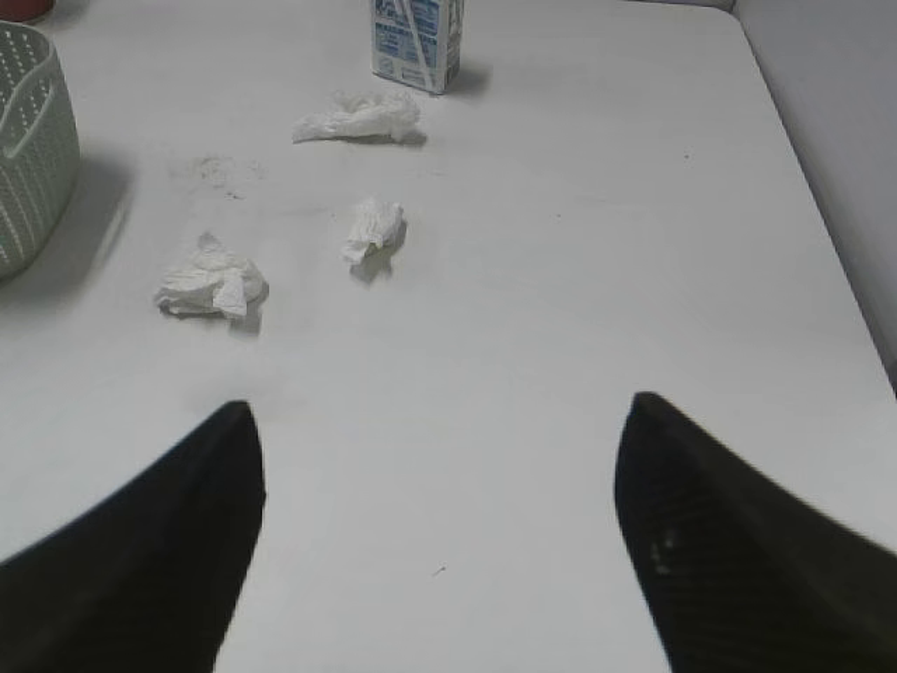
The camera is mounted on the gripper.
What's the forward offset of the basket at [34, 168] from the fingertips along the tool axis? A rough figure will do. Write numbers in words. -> Thirty centimetres
